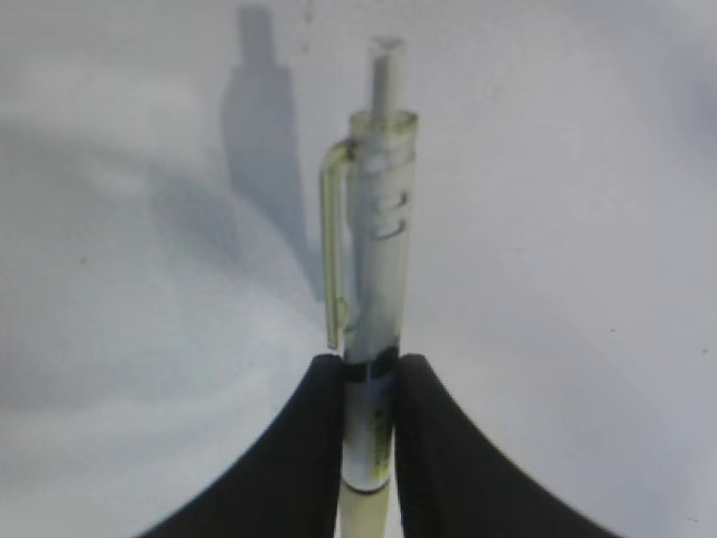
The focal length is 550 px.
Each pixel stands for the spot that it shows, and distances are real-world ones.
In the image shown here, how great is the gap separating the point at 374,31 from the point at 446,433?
7.9 centimetres

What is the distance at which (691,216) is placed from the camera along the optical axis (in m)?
0.142

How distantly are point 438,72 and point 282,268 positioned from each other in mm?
58

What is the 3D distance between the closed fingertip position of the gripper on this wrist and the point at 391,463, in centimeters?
1.9

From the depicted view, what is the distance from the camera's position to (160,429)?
5.85 inches

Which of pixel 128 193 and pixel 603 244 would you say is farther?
pixel 603 244

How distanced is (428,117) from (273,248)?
0.154 ft

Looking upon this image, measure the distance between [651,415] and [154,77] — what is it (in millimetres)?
166

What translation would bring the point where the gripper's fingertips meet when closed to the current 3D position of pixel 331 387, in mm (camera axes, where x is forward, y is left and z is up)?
(-19, 7, 7)

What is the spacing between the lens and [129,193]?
122 millimetres

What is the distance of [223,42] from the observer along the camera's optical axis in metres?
0.111

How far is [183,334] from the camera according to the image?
0.138 meters

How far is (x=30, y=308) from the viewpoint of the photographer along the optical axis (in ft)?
0.425

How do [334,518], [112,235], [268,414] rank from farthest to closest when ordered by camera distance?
[268,414] > [112,235] > [334,518]

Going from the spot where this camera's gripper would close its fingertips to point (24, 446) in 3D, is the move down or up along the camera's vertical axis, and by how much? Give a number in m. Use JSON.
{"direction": "down", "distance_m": 0.020}

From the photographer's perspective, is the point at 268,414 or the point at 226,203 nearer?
the point at 226,203

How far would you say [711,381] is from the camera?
167 millimetres

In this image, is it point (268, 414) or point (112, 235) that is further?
point (268, 414)

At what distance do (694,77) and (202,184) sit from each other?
4.49 inches

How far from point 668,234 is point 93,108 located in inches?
5.48

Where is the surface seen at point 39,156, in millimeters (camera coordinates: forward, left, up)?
(116, 67, 20)

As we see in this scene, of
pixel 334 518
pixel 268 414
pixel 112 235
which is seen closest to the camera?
pixel 334 518

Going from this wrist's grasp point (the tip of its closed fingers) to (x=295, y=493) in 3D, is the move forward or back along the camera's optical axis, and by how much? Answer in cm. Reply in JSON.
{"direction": "back", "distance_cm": 5.0}

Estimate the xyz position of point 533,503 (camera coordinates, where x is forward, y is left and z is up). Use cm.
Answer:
(6.8, -2.1, -3.1)

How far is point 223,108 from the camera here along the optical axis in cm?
11.7

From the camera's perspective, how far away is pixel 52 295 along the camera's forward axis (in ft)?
0.423

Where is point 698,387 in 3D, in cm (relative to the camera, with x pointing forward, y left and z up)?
(16.7, -10.2, -4.1)
